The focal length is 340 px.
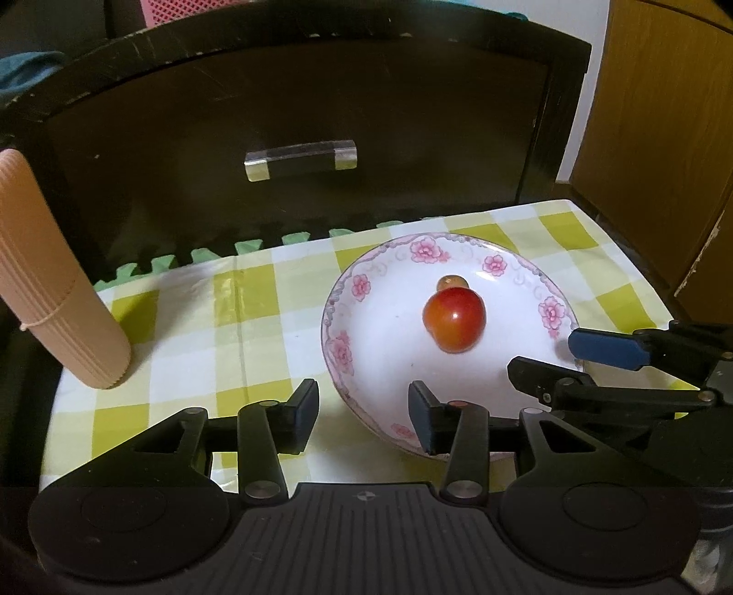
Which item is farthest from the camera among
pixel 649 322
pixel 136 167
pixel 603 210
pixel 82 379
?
pixel 603 210

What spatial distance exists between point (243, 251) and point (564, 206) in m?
0.35

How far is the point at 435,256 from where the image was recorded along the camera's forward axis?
10.63 inches

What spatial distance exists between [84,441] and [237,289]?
0.596 feet

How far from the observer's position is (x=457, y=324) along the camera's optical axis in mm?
210

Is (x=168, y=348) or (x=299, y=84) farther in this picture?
(x=168, y=348)

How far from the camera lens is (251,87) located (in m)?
0.20

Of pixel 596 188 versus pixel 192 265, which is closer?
pixel 192 265

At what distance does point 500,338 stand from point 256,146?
0.24 metres

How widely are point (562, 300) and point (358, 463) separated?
18.3 cm

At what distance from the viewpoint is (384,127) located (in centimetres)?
25.3

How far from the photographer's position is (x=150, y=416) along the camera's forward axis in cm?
19.9

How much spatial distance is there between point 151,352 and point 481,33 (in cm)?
36.4

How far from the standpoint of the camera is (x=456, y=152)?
28.1cm

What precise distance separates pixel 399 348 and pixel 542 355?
0.10m

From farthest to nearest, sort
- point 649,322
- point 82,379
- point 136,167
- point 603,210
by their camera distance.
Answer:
point 603,210, point 649,322, point 136,167, point 82,379

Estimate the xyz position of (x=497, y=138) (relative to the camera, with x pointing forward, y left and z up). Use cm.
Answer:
(27.4, -12.3, 16.0)

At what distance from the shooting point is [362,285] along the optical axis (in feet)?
0.82

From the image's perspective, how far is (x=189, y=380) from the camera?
22.0cm

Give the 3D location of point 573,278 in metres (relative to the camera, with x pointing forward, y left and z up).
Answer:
(0.280, -0.196, 0.029)

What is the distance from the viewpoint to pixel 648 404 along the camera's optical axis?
85 millimetres

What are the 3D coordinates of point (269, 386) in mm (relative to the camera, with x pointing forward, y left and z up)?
(221, 65, -52)

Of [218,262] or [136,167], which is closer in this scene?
[136,167]
